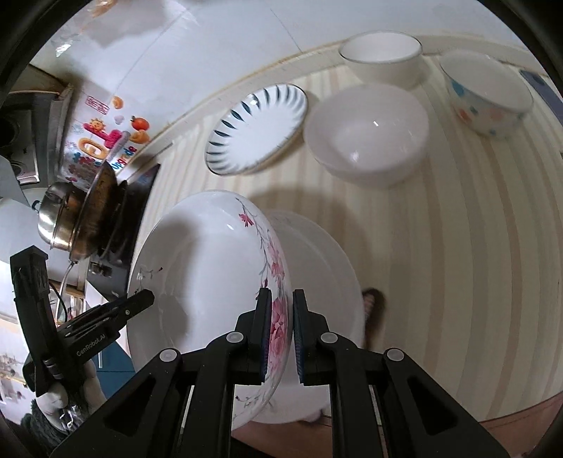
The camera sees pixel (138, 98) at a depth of 0.335 metres.
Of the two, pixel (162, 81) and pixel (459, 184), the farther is pixel (162, 81).
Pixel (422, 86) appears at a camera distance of 0.181 metres.
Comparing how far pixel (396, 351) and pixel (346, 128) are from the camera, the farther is pixel (346, 128).
